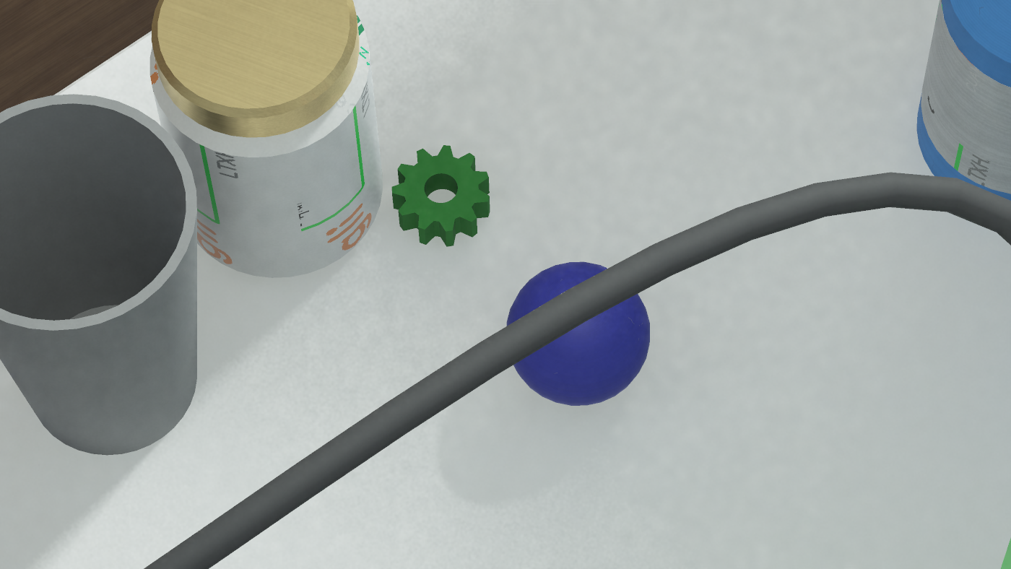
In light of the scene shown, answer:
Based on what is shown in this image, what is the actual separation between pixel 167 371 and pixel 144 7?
667mm

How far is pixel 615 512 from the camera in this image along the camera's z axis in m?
0.958

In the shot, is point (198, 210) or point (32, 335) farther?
point (198, 210)

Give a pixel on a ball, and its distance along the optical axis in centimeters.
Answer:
(586,349), 94.0 centimeters

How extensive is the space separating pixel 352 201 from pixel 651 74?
0.379 feet

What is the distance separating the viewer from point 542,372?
0.946m

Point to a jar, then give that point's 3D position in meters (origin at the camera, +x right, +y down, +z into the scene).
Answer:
(271, 127), at (-0.066, -0.044, 0.911)

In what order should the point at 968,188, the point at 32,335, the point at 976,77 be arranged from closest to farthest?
the point at 968,188 → the point at 32,335 → the point at 976,77

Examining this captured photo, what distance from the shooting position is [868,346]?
0.981 m

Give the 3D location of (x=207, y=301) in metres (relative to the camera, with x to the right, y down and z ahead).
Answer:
(-0.091, 0.005, 0.991)

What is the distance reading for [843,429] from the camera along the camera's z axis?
96.9 centimetres

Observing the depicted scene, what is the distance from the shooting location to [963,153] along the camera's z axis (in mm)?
979

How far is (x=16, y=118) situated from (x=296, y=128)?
0.257 ft

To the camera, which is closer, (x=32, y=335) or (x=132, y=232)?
(x=32, y=335)

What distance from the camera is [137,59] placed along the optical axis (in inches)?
40.56

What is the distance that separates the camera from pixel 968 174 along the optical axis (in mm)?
987

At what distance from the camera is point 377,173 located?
3.221ft

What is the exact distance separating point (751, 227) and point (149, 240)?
26.4cm

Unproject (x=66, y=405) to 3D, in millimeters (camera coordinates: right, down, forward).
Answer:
(-126, 35, 928)
